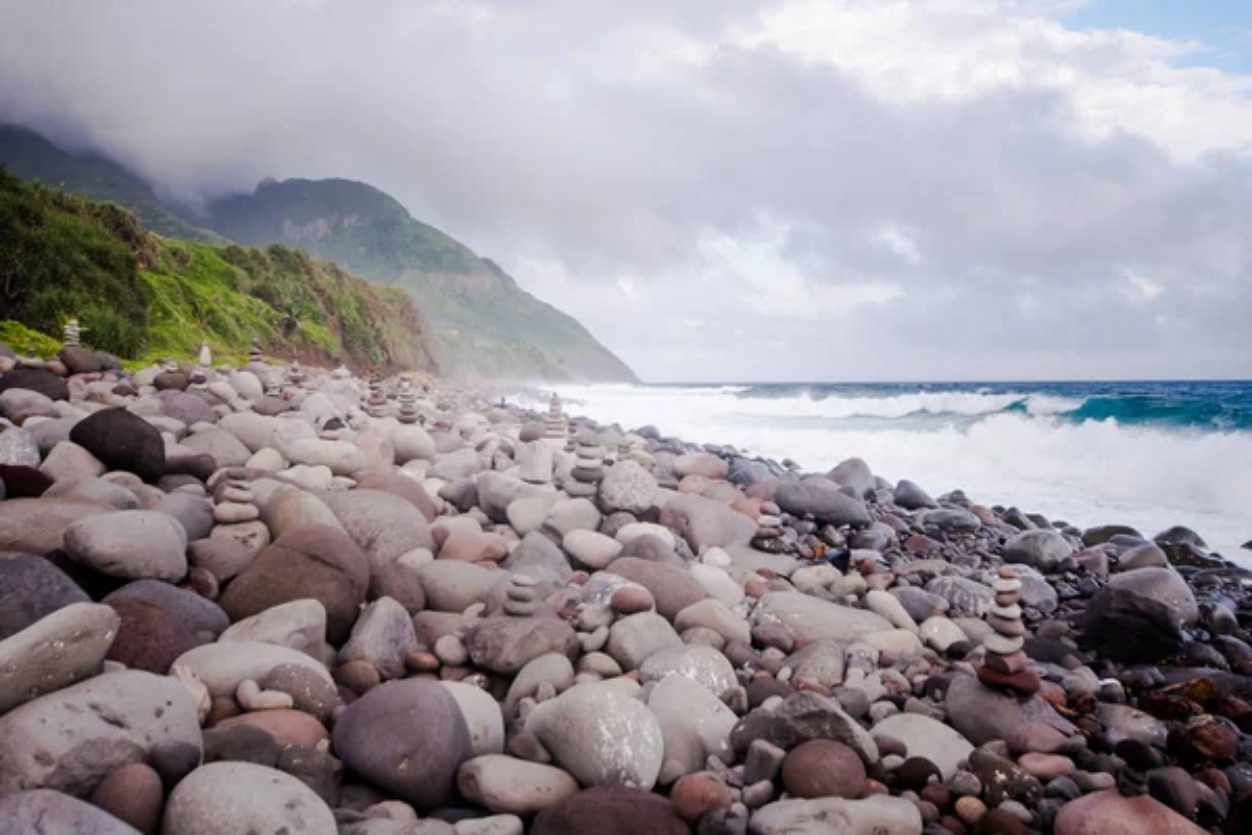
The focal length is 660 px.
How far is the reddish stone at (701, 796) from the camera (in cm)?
268.6
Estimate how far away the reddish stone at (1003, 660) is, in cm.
367.8
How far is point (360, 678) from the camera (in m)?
3.55
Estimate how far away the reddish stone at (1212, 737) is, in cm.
333.5
